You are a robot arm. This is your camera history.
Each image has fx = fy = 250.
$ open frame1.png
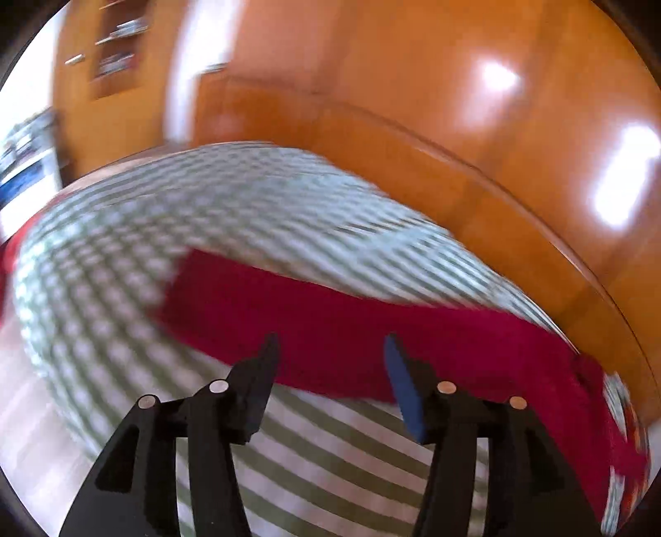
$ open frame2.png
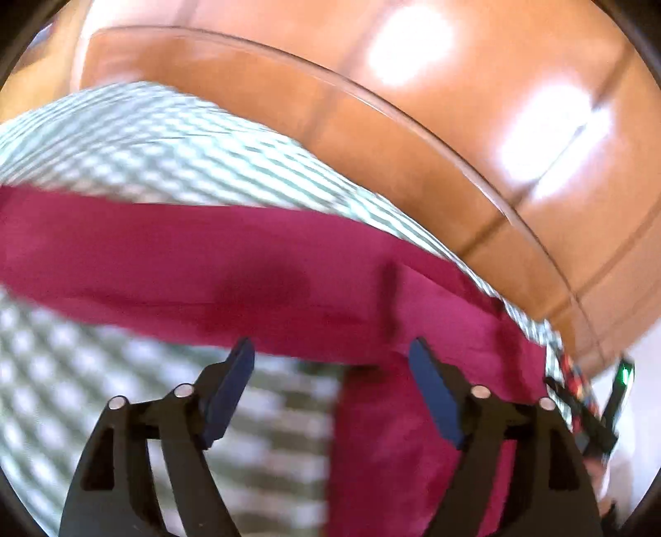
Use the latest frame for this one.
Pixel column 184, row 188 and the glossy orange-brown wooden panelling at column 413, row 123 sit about 353 mm from each other.
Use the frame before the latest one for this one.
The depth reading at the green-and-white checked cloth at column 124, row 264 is 208 mm.
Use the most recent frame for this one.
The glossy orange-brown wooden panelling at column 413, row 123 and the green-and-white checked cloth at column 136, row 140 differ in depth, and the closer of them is the green-and-white checked cloth.
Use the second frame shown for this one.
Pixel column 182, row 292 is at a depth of 152 mm.
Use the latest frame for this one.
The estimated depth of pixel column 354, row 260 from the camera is 242 mm.
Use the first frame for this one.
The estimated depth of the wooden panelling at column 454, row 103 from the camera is 349 mm.
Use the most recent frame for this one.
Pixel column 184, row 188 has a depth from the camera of 209 mm.
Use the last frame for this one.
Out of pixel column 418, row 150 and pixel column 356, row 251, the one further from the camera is pixel column 418, row 150.
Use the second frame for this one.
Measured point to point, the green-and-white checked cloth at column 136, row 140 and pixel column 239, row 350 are 297 mm apart.
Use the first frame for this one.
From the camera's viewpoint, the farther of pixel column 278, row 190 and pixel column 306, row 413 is pixel column 278, row 190.
